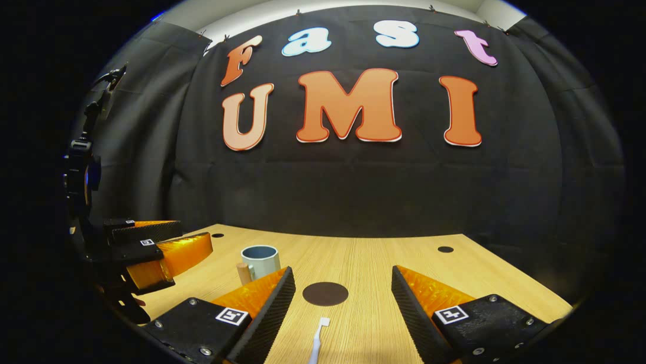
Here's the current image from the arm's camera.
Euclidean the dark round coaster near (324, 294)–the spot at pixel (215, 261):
34.1 cm.
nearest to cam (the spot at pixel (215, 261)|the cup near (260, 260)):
The cup near (260, 260).
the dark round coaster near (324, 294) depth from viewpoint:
31.5 cm.
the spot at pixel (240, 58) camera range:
75.3 cm.
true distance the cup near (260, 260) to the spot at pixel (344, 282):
18.9 cm.
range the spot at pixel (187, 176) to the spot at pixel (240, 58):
77.3 cm.
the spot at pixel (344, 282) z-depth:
35.7 cm.
